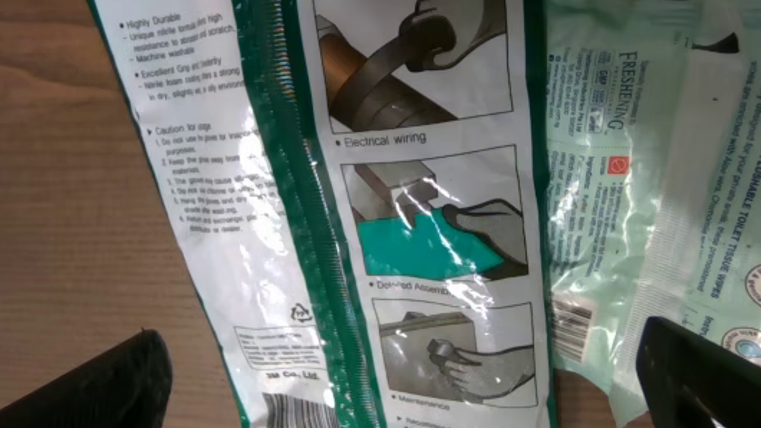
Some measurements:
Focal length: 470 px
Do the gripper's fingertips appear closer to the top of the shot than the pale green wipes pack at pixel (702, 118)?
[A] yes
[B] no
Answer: [B] no
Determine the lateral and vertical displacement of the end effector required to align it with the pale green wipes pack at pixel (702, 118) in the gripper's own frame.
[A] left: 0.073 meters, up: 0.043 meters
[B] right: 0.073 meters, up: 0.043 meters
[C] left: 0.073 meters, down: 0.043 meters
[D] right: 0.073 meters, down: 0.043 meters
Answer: [B] right: 0.073 meters, up: 0.043 meters
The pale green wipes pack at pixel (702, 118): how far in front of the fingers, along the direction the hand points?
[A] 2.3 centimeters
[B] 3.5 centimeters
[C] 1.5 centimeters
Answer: [B] 3.5 centimeters
